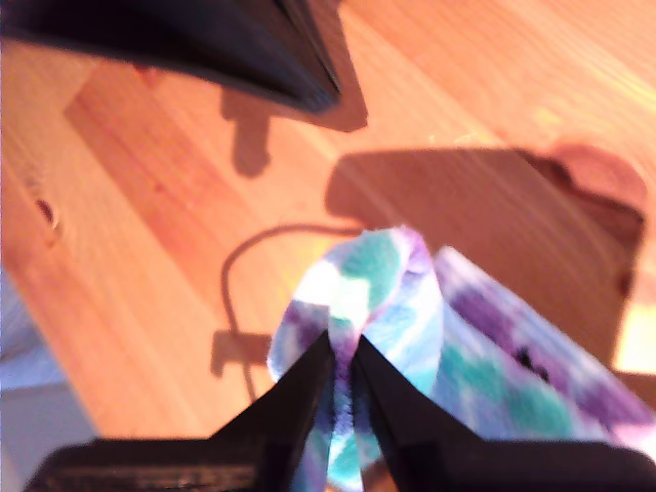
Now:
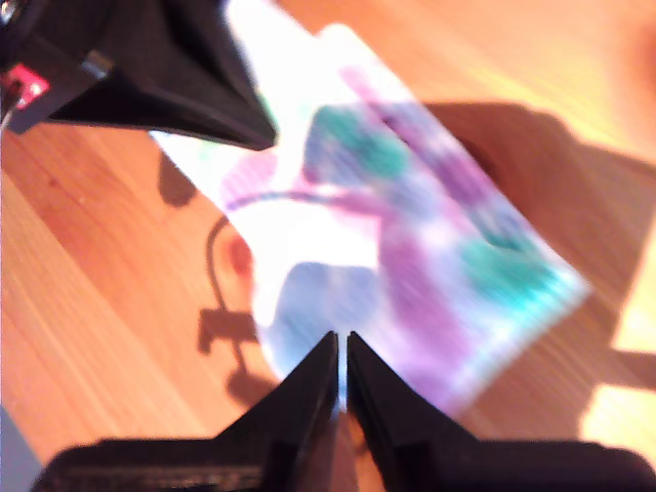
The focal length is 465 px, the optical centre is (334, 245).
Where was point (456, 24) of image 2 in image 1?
[600, 39]
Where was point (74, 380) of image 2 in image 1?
[168, 389]
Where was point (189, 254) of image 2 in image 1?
[300, 263]
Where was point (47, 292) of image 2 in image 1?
[146, 297]
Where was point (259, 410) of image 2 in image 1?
on the gripper
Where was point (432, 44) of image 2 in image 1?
[573, 58]
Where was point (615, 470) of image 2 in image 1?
on the gripper
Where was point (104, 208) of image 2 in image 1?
[211, 215]
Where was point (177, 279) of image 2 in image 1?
[286, 288]
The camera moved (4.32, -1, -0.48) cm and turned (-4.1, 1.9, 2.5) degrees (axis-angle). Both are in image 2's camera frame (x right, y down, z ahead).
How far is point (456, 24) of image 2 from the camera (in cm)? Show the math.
Same point in image 1: (600, 39)
Lens distortion: small
Without the rotation = (600, 39) rotated by (4.1, -1.9, -2.5) degrees = (579, -9)
Disparity in x = 579 - 456 = 123 px
Pixels from centre = 579 - 334 = 245 px
Depth = (focal length * move right - pixels from centre * move ahead) / disparity = (465 * 4.32 - 245 * (-0.48)) / 123 = (2008.8 - (-117.6)) / 123 = 2126.4 / 123 = 17.3 cm
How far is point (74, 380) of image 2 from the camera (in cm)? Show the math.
Same point in image 1: (168, 389)
Lens distortion: small
Without the rotation = (168, 389) rotated by (4.1, -1.9, -2.5) degrees = (160, 362)
Disparity in x = 160 - 74 = 86 px
Pixels from centre = 160 - 334 = -174 px
Depth = (focal length * move right - pixels from centre * move ahead) / disparity = (465 * 4.32 - (-174) * (-0.48)) / 86 = (2008.8 - 83.52) / 86 = 1925.28 / 86 = 22.4 cm
